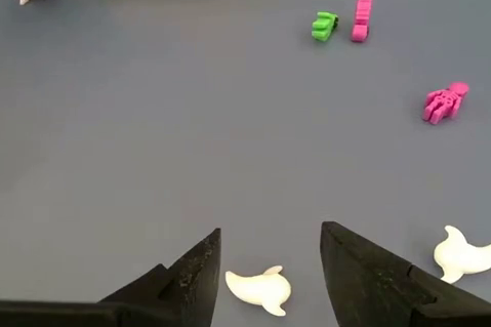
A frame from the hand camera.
(1) What's the remaining forward stroke to the white ghost (metres)? Roughly is fine.
Solution: Roughly 0.03 m ahead of the tips.
(2) From the hand camera, give the white ghost's vertical offset from the gripper centerline. (Unit: metres) Roughly is fine.
Solution: You need 0.04 m down.
